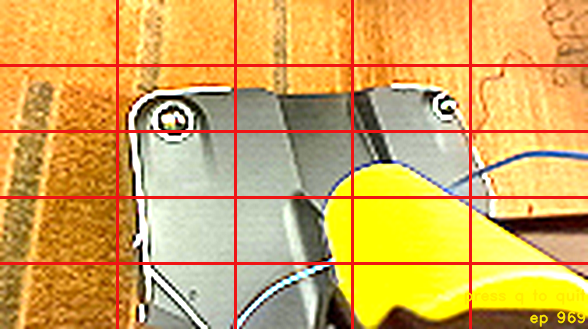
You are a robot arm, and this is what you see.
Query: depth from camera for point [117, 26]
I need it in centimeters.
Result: 72.1 centimeters
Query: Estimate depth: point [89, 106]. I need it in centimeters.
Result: 66.7 centimeters
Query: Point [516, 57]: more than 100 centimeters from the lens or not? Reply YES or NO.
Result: YES
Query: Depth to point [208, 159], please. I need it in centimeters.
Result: 44.8 centimeters
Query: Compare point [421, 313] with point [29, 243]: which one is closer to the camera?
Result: Point [421, 313]
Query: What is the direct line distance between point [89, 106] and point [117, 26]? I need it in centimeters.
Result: 20.2 centimeters
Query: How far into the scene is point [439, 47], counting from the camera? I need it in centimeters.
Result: 114.8 centimeters
